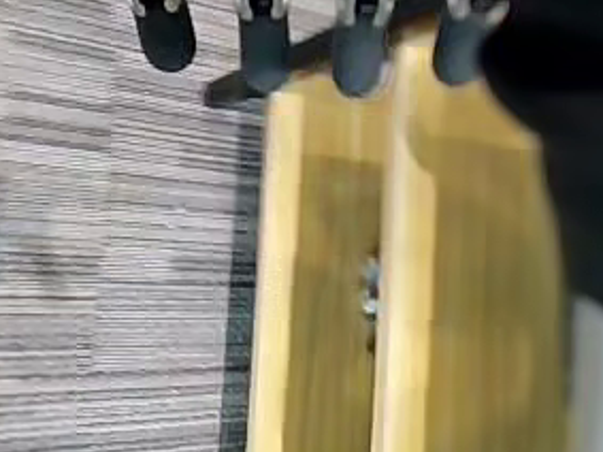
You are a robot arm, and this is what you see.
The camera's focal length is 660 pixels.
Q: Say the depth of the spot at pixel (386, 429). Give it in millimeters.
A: 444
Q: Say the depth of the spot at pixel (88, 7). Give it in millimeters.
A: 627
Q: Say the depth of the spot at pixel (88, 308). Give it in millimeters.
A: 642
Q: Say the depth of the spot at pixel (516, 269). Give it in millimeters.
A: 483
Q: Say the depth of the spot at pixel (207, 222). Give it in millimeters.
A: 691
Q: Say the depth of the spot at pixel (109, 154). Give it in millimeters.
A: 643
